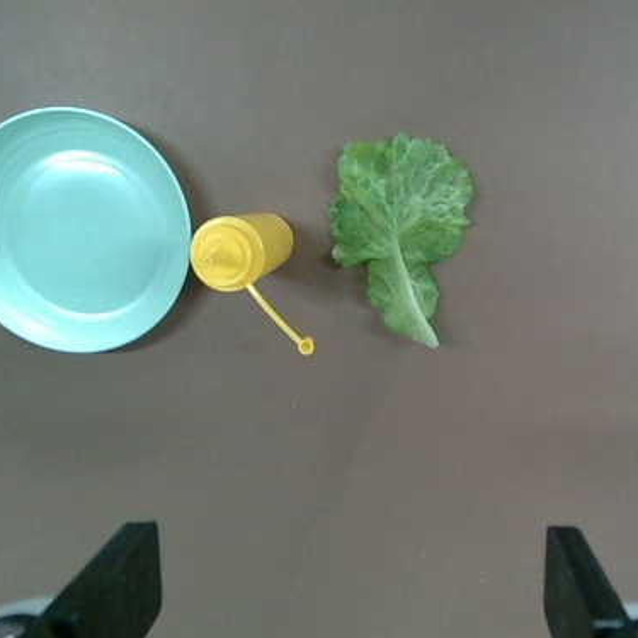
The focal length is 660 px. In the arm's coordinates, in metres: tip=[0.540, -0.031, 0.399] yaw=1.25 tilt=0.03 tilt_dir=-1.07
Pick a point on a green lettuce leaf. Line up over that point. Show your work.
Green lettuce leaf: pixel (402, 222)
Going straight down, the gripper lands at: (394, 312)
Offset right in the image ≈ 0.007 m
Offset up in the image ≈ 0.072 m
Image right, in the arm's axes = (cos(yaw), sin(yaw)) = (cos(1.25), sin(1.25)) = (0.315, 0.949)
Image up, in the arm's axes = (-sin(yaw), cos(yaw)) = (-0.949, 0.315)
Move = offset right * image right + offset up * image up = 0.007 * (0.315, 0.949) + 0.072 * (-0.949, 0.315) = (-0.066, 0.029) m
New position = tip + move = (0.540, -0.031) + (-0.066, 0.029) = (0.474, -0.002) m
Distance to move = sqrt((-0.066)^2 + 0.029^2) = 0.072 m
Lined up to begin with (within 0.02 m)? 0.072 >= 0.02, so no
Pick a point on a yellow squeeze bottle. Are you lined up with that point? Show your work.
Yellow squeeze bottle: pixel (244, 252)
Going straight down, the gripper lands at: (394, 312)
Offset right in the image ≈ -0.088 m
Offset up in the image ≈ 0.057 m
Image right, in the arm's axes = (cos(yaw), sin(yaw)) = (cos(1.25), sin(1.25)) = (0.315, 0.949)
Image up, in the arm's axes = (-sin(yaw), cos(yaw)) = (-0.949, 0.315)
Move = offset right * image right + offset up * image up = -0.088 * (0.315, 0.949) + 0.057 * (-0.949, 0.315) = (-0.082, -0.066) m
New position = tip + move = (0.540, -0.031) + (-0.082, -0.066) = (0.458, -0.097) m
Distance to move = sqrt((-0.082)^2 + (-0.066)^2) = 0.105 m
Lined up (within 0.02 m)? 0.105 >= 0.02, so no
